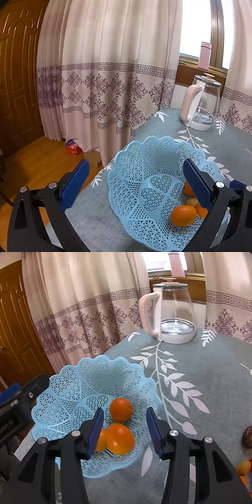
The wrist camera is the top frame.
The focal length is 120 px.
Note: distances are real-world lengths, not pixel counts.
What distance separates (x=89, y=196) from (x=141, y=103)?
1.891 feet

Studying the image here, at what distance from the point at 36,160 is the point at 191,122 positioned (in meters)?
1.500

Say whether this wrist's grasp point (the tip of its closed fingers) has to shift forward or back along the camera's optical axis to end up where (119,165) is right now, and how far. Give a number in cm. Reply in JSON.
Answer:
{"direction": "forward", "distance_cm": 5.5}

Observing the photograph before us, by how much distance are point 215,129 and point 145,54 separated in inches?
19.69

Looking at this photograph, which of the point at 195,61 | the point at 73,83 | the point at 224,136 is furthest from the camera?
the point at 73,83

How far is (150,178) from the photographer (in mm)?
214

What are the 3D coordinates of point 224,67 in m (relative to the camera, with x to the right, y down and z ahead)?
(0.602, -0.371, 0.479)

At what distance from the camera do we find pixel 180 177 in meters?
0.219

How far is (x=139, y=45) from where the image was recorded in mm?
545

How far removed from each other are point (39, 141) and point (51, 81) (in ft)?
2.807

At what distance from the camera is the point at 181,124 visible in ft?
1.354

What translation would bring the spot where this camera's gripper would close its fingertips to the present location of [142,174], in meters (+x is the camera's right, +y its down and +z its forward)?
(0.020, 0.057, 0.083)

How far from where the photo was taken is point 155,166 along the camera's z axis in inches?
9.15

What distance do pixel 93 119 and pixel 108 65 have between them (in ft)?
1.627

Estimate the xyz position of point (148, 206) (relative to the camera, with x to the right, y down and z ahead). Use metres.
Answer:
(0.035, 0.136, 0.164)

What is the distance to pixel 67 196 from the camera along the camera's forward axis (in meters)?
0.067

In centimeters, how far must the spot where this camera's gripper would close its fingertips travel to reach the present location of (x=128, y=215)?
8.9

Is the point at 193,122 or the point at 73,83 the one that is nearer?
the point at 193,122

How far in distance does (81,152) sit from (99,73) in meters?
0.905

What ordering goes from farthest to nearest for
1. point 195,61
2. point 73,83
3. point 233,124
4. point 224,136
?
point 73,83 → point 195,61 → point 233,124 → point 224,136

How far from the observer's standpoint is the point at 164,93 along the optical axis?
621 millimetres

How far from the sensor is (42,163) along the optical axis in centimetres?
104.0

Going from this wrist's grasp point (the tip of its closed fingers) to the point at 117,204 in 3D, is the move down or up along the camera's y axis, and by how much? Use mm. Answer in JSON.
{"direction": "down", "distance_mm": 69}

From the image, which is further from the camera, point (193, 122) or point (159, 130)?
point (193, 122)

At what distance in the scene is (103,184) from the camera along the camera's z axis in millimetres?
204

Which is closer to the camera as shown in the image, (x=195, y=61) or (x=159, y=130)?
(x=159, y=130)

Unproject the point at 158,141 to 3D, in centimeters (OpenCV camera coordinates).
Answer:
(6.7, 3.3, 23.8)
